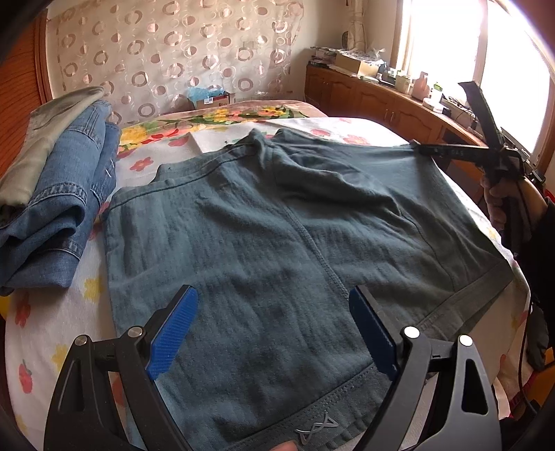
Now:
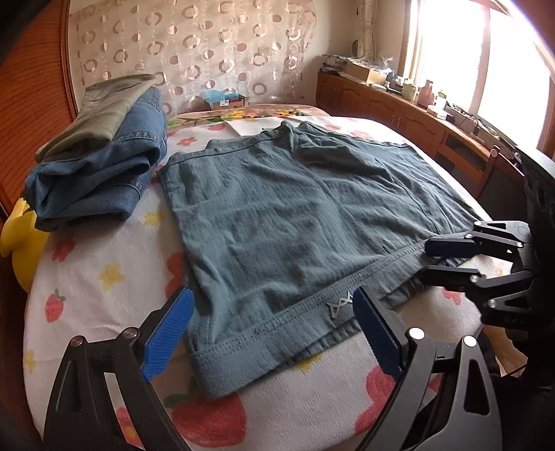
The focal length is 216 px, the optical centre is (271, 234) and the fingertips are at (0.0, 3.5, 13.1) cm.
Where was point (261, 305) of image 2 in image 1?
[211, 435]
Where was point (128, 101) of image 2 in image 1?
[47, 139]
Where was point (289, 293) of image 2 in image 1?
[245, 424]
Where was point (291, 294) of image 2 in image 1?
[248, 426]
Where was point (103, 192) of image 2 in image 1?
[37, 260]
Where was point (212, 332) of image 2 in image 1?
out of view
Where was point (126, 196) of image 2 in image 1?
[59, 266]
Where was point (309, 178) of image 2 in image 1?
[285, 223]
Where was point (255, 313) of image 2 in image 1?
[205, 446]
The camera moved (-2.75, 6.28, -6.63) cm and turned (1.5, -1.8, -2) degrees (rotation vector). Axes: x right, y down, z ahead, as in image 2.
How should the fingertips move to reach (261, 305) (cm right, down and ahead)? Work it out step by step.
Same point in image 1: (211, 435)
Lens distortion: too large to triangulate
Depth by eye: about 14.2 cm
Right of the camera: about -0.7 cm
Down from the camera: about 4.9 cm
Offset = (right, down, depth) - fingertips = (-0.7, 4.9, 14.2) - (0.0, 3.5, 13.1) = (-0.7, 1.4, 1.1) cm
Between the fingers? maybe
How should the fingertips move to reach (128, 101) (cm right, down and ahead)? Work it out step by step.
Same point in image 1: (47, 139)
Lens distortion: too large to triangulate
Depth by eye: about 16.6 cm
Right of the camera: about -16.0 cm
Down from the camera: about -14.9 cm
Offset = (right, down, depth) - fingertips = (-16.0, -14.9, 16.6) - (0.0, 3.5, 13.1) = (-16.0, -18.4, 3.5) cm
Between the fingers? no
